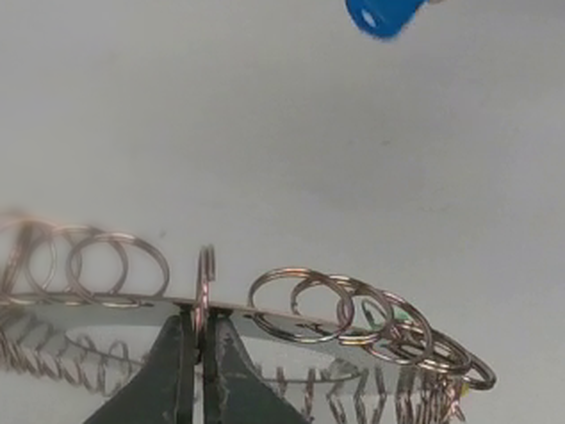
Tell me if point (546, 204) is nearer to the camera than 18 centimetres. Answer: No.
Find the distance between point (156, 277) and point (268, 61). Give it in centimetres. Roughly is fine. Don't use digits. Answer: Sixteen centimetres.
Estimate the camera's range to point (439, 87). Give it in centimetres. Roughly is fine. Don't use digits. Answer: Forty-five centimetres.
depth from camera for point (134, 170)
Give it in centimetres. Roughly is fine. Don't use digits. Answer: Forty-three centimetres.
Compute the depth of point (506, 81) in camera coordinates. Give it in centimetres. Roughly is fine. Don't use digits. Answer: Forty-five centimetres.
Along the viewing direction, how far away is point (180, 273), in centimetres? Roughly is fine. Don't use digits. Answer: Forty-one centimetres.
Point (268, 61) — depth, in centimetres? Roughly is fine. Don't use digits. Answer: Forty-six centimetres.
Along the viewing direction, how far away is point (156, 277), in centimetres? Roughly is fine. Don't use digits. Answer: Forty-one centimetres.
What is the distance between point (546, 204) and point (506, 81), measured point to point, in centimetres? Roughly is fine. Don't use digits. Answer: Eight centimetres.
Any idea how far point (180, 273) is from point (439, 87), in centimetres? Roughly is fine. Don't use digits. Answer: Twenty centimetres.
